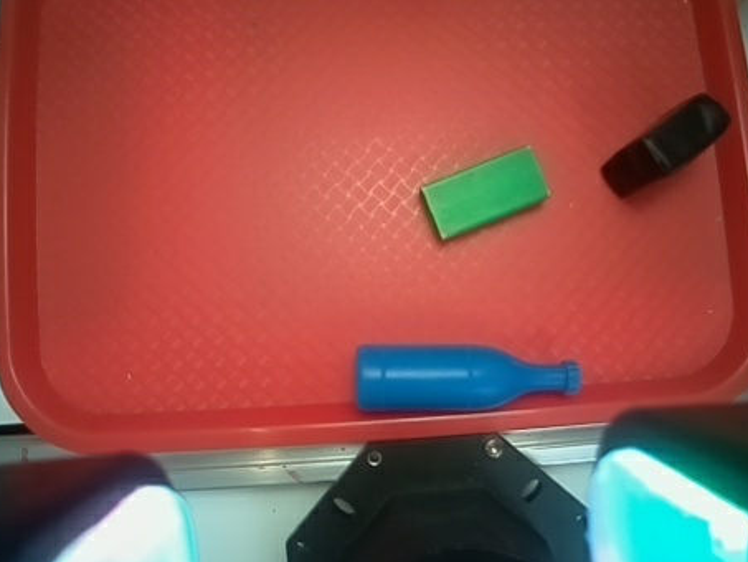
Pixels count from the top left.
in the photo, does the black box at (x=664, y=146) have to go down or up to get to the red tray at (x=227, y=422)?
Down.
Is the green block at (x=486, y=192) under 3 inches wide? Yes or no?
Yes.
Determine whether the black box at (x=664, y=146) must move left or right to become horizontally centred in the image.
Left.
